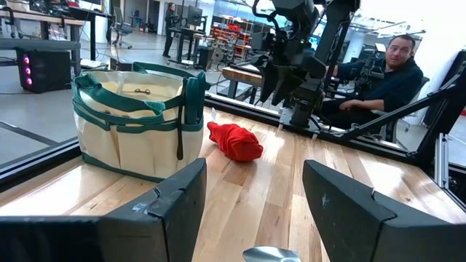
### 30cm wide hole, the bag at 138,108 pass or not
yep

